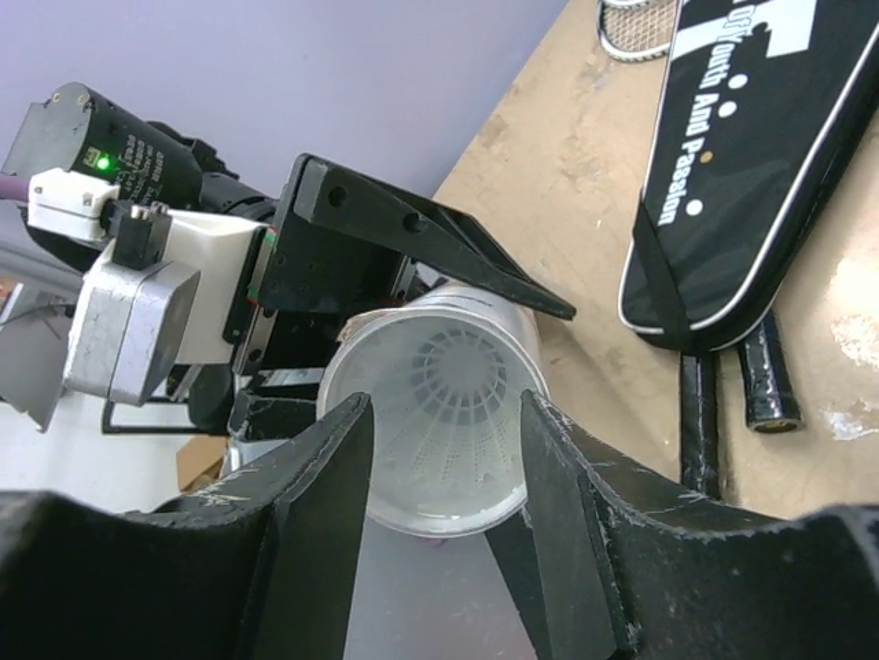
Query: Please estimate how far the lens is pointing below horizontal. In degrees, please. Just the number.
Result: 35
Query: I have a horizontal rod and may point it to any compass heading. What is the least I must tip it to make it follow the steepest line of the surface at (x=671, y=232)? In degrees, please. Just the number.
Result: 6
